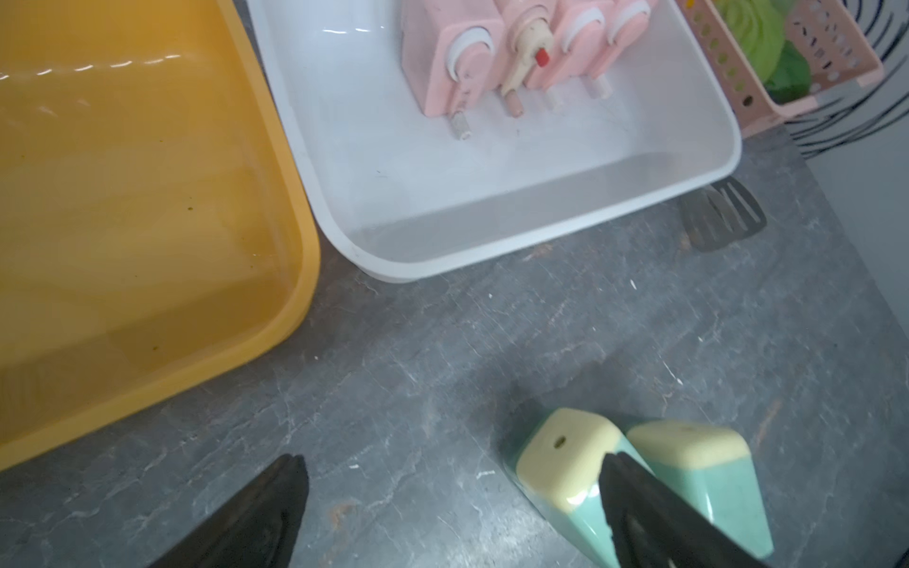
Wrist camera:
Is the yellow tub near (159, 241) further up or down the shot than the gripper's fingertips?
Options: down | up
up
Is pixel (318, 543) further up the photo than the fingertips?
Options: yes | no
no
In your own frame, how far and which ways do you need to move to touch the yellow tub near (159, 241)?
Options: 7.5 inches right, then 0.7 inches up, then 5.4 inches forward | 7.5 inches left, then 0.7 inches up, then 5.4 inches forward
7.5 inches left, then 0.7 inches up, then 5.4 inches forward
